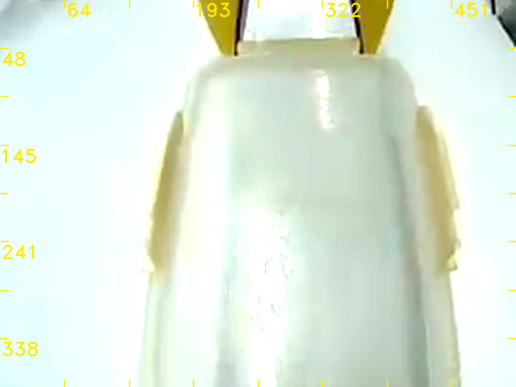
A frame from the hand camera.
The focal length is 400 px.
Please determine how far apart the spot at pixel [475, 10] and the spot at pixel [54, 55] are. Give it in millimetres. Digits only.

484

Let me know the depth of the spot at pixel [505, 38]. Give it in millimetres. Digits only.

299

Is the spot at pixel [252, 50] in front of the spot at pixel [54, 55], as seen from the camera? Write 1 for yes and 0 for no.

1

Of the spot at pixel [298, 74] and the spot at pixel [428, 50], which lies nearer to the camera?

spot at pixel [298, 74]

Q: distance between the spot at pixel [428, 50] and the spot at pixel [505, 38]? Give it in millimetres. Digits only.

86

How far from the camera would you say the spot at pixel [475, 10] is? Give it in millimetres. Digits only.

328

